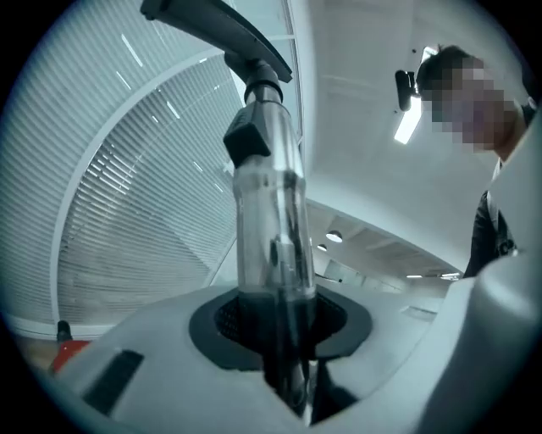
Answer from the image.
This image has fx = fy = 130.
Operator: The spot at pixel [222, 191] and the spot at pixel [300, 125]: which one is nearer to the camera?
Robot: spot at pixel [222, 191]
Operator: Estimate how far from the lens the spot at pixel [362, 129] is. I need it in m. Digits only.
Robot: 1.85
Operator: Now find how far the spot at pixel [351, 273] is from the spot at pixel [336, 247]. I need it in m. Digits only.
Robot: 1.78
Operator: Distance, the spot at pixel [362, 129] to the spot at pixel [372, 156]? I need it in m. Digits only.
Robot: 0.65
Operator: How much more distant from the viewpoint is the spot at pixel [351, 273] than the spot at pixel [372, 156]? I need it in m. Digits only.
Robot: 3.72
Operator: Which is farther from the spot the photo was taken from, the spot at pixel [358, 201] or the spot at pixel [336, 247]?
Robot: spot at pixel [336, 247]
